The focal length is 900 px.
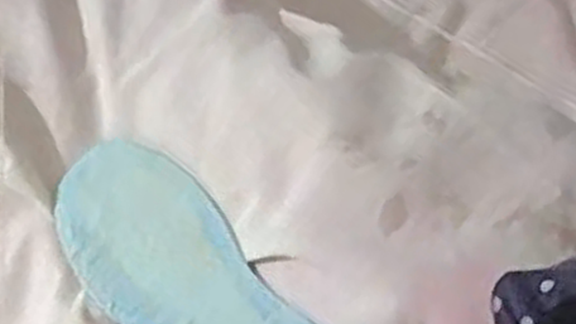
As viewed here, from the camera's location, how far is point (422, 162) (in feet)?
1.569

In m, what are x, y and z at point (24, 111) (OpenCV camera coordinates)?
(-0.157, -0.030, 0.543)

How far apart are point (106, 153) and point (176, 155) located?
42mm

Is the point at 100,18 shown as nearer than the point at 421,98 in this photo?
No

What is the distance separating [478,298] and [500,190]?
0.209 ft

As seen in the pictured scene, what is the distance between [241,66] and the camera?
0.534 m

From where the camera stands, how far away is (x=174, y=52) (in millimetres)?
560

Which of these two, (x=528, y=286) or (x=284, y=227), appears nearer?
(x=528, y=286)

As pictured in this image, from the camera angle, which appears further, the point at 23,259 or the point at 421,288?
the point at 23,259

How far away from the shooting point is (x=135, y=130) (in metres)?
0.544

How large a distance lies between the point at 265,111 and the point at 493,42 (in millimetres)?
344

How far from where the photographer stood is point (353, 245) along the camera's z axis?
0.457m

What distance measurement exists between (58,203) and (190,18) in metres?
0.143

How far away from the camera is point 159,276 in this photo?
48.8cm

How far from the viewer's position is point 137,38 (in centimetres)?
57.5

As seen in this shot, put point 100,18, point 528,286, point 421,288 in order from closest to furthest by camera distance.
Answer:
point 528,286 → point 421,288 → point 100,18

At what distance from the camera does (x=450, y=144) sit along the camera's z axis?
49.0 cm

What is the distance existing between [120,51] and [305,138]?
15.3 cm

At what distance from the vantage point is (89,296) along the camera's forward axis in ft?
1.606

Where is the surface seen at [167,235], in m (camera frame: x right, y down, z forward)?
(-0.066, 0.040, 0.498)

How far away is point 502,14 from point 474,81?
9.9 centimetres

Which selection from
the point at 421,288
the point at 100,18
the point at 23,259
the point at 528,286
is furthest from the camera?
the point at 100,18

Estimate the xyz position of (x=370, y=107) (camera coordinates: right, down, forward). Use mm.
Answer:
(46, -30, 501)
